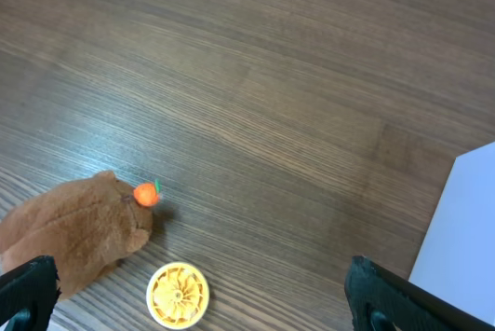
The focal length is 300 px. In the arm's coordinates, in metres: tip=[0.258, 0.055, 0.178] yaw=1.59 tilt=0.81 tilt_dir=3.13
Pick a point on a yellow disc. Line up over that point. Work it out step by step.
Yellow disc: at (177, 288)
Spot straight below the gripper: (195, 273)
Gap right in the image ≈ -0.014 m
Gap up in the image ≈ -0.012 m
Image right, in the arm's axes = (cos(yaw), sin(yaw)) = (cos(1.59), sin(1.59)) = (-0.019, 1.000)
Image up, in the arm's axes = (-sin(yaw), cos(yaw)) = (-1.000, -0.019)
Move = gap right × image right + gap up × image up = -0.014 × (-0.019, 1.000) + (-0.012) × (-1.000, -0.019) = (0.012, -0.014) m
New position = tip + move = (0.258, 0.055) + (0.012, -0.014) = (0.270, 0.041) m
Distance to move = √(0.012² + (-0.014)²) = 0.018 m
Already lined up (within 0.02 m)? 0.018 < 0.02, so yes
